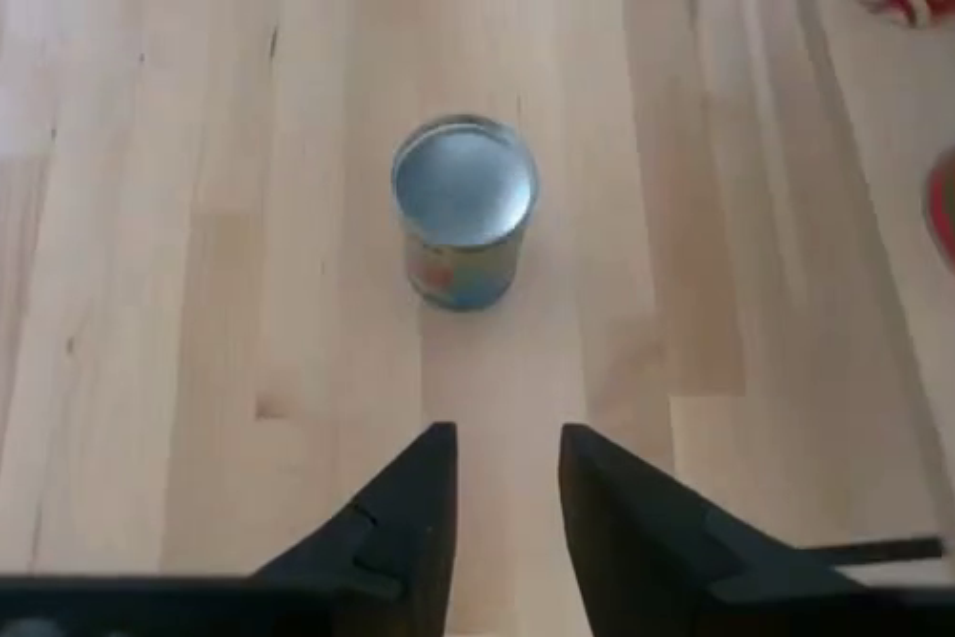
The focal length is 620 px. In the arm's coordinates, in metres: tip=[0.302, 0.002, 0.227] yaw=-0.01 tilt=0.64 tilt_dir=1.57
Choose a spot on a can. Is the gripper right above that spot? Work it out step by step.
Can: pixel (464, 174)
Spot straight below the gripper: (474, 496)
Gap right in the image ~ -0.006 m
Gap up in the image ~ 0.138 m
Image right, in the arm's axes = (cos(yaw), sin(yaw)) = (cos(-0.01), sin(-0.01)) = (1.000, -0.010)
Image up, in the arm's axes = (-sin(yaw), cos(yaw)) = (0.010, 1.000)
Move = gap right * image right + gap up * image up = -0.006 * (1.000, -0.010) + 0.138 * (0.010, 1.000) = (-0.005, 0.138) m
New position = tip + move = (0.302, 0.002) + (-0.005, 0.138) = (0.297, 0.140) m
Distance to move = sqrt((-0.005)**2 + 0.138**2) = 0.138 m
Lined up (within 0.02 m)? 0.138 >= 0.02, so no
